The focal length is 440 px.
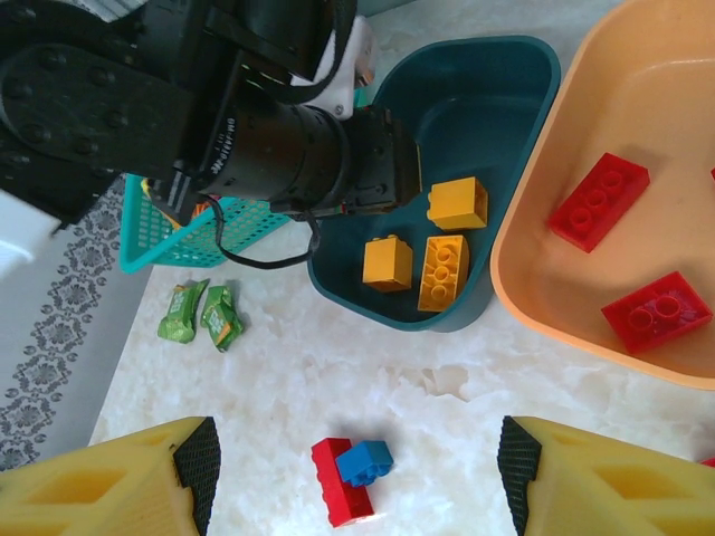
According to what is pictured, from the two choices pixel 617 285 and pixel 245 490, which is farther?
pixel 245 490

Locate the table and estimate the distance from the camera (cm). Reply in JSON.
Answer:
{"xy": [447, 424], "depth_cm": 33.9}

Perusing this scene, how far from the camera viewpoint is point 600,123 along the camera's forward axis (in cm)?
33.4

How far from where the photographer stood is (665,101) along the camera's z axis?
316 mm

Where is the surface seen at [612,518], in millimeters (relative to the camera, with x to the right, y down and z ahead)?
(33, 32, 56)

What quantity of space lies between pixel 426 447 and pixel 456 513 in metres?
0.05

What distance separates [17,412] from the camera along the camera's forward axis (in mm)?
602

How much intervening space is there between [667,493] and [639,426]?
249 mm

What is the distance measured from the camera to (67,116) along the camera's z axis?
0.14 meters

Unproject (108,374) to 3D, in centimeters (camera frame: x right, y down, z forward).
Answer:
(-39.5, 16.2, 69.3)

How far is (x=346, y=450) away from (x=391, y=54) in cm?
43.5

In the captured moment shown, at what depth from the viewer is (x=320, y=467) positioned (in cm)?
35.5

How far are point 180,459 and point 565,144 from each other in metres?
0.33

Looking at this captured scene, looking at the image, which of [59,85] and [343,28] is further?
[343,28]

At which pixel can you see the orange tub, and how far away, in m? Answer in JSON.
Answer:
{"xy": [659, 134], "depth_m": 0.312}

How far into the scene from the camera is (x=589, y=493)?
61mm

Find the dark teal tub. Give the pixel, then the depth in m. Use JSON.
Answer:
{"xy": [492, 111], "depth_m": 0.403}

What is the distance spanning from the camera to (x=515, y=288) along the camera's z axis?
295 mm

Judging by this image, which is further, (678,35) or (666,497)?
(678,35)

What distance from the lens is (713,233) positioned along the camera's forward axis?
275 mm
